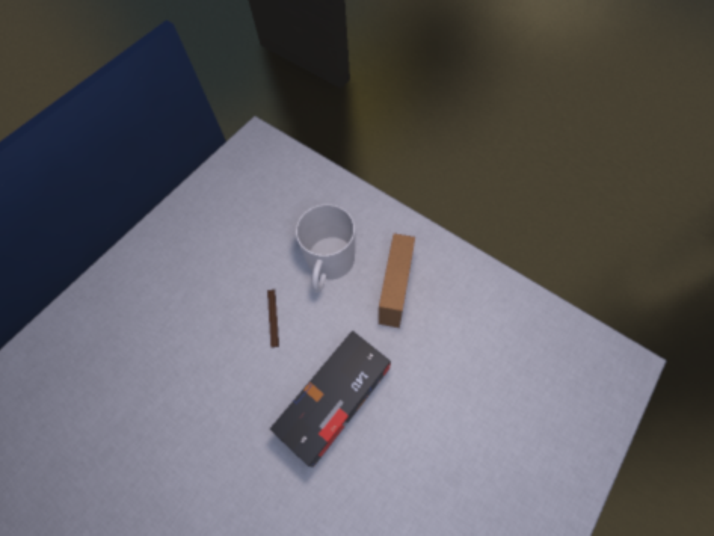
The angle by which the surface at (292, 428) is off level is 0 degrees.
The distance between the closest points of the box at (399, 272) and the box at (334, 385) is 4.3 cm.
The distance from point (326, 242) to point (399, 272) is 17.3 cm.
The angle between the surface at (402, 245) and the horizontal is 0 degrees.
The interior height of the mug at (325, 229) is 9.9 cm.
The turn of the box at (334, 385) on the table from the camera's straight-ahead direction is 44 degrees.
